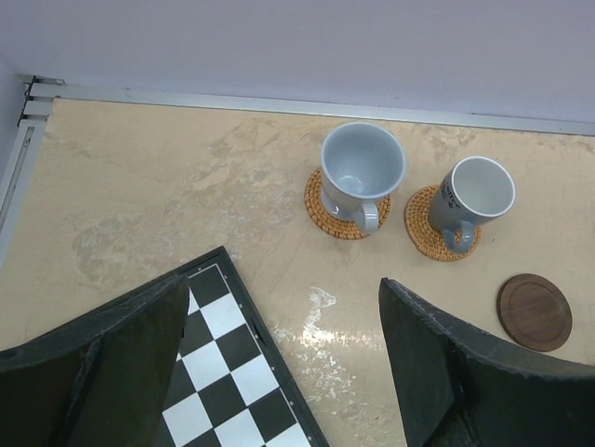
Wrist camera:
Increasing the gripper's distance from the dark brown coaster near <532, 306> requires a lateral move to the left.
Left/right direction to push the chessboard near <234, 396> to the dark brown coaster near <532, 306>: right.
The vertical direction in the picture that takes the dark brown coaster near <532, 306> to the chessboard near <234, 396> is down.
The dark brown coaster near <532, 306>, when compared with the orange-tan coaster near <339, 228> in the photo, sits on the right.
